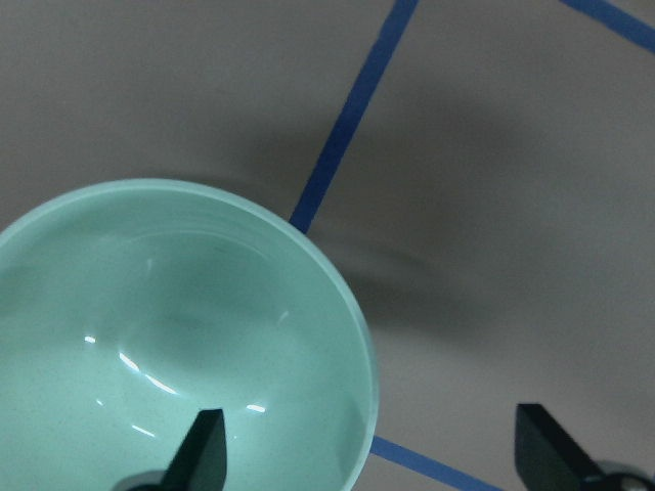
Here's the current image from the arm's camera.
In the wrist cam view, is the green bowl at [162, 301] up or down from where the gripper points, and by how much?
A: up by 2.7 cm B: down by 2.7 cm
A
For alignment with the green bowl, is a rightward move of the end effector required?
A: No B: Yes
A
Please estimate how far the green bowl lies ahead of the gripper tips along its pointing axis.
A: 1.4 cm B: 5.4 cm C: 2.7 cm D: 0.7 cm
B
